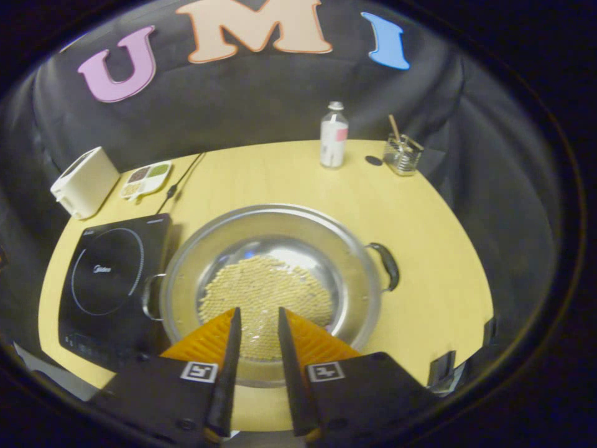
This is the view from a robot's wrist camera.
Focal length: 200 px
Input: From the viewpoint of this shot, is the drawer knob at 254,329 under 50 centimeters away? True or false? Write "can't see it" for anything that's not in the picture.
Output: can't see it
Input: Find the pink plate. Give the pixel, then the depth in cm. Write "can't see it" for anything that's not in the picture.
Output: can't see it
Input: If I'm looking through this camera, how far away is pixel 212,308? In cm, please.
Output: 24.9 centimeters
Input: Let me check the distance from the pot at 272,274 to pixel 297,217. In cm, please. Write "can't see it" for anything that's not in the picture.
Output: 10.8 centimeters
